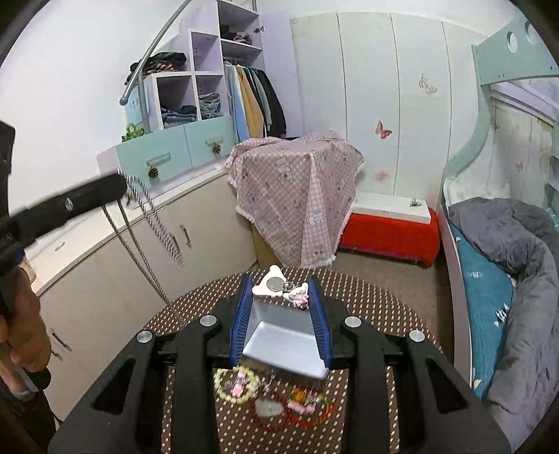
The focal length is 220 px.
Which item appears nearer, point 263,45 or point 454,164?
point 454,164

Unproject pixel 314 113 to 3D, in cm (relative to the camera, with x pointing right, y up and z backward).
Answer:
(26.9, 85.7, -143.8)

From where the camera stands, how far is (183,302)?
40.2cm

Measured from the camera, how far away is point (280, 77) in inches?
51.89

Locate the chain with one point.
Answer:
[155, 223]

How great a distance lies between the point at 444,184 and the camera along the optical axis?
115.1 cm

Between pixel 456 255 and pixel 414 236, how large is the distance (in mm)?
400

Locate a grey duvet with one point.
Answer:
(517, 279)

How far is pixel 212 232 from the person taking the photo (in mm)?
1072

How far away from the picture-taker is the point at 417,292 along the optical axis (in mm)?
1103

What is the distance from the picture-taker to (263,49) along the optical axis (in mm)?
1226

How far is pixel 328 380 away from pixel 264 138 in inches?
52.08

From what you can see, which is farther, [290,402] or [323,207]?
[323,207]

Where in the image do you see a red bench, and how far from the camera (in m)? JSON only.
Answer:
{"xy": [392, 234], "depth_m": 1.260}

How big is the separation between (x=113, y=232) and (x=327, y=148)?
41.21 inches

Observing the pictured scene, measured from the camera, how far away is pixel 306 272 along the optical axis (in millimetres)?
450

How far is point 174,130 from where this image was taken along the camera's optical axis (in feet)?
2.770

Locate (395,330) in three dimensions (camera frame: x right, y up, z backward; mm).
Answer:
(193, -169, -290)

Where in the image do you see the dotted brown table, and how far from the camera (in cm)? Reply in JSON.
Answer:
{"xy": [367, 314], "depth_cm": 33.2}

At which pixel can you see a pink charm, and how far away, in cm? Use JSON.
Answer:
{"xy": [299, 297], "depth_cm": 11.2}

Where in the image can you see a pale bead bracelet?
[235,384]

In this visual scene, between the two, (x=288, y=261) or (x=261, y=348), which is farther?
(x=288, y=261)

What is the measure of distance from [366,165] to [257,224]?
91.7cm
